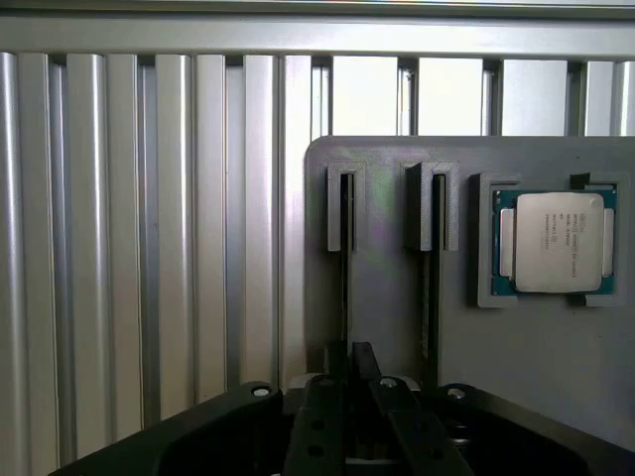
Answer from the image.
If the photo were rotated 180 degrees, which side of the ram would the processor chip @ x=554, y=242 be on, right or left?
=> left
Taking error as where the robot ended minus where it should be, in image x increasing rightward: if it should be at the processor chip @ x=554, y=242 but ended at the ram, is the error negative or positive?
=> negative
